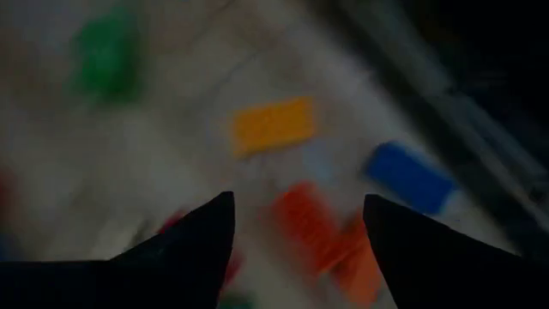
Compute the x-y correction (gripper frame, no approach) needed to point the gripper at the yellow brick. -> 1.0 cm left and 0.3 cm up.
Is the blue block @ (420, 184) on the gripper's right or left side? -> Going by the photo, right.
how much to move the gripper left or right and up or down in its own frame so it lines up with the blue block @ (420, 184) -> It's 10.5 cm right and 4.3 cm down.
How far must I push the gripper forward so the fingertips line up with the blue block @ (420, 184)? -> 10.2 cm more.
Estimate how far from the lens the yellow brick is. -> Looks like 21.2 cm.
